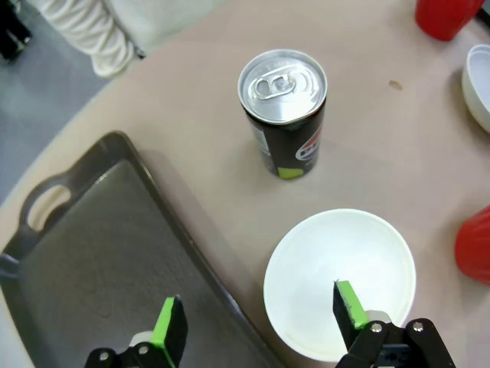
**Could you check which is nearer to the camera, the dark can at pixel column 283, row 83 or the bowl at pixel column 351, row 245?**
The dark can.

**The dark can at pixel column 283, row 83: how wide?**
44 millimetres.

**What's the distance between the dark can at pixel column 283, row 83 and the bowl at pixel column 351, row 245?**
120 millimetres.

